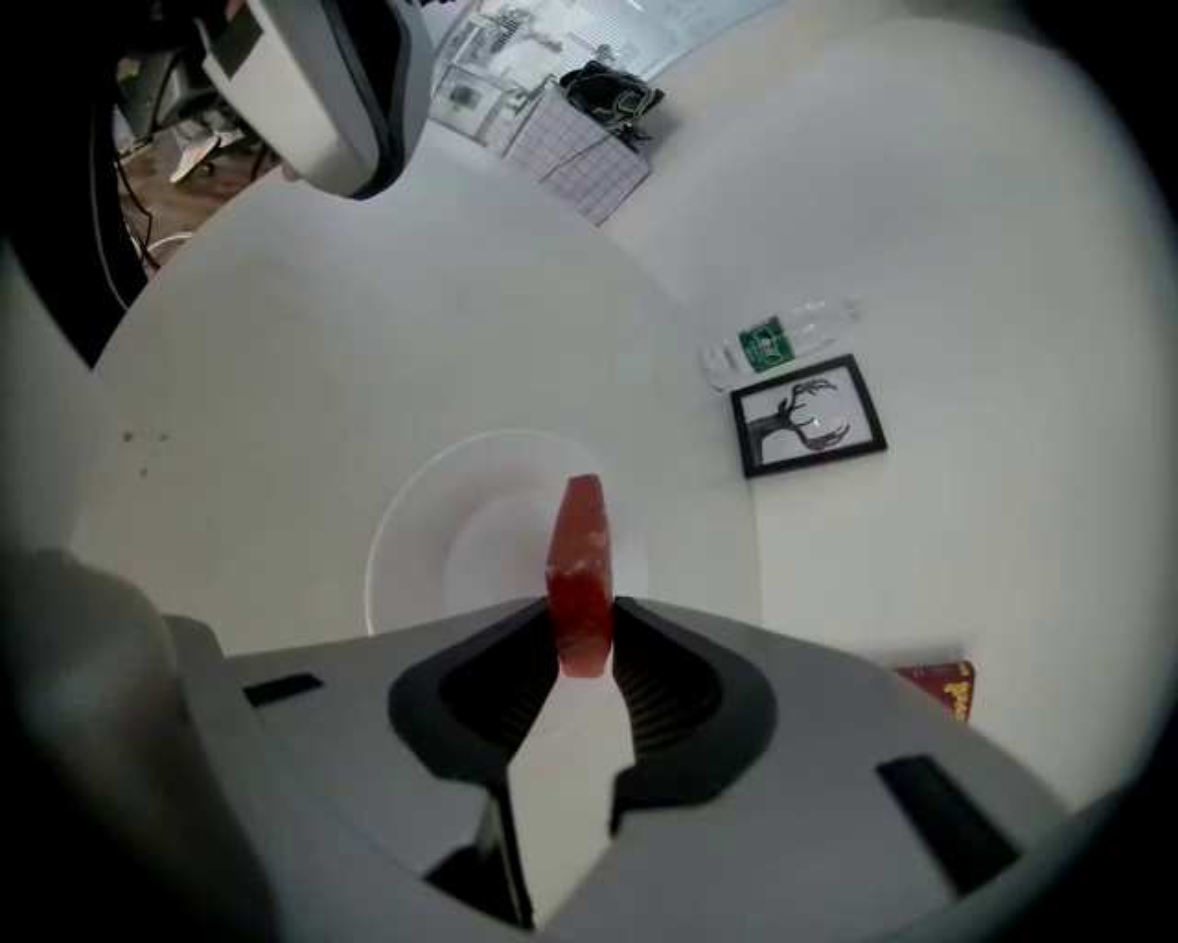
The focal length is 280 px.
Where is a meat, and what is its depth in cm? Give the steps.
Pixel: (578, 571)
Opposite edges: (547, 576), (612, 576)
Span in pixels = 612 - 547 = 65 px
True span ≈ 2.3 cm
Distance = focal length * true span / span in pixels = 280 * 2.3 / 65 = 9.9 cm
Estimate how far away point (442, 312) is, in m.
0.13
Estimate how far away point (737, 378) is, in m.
0.36
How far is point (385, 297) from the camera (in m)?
0.11
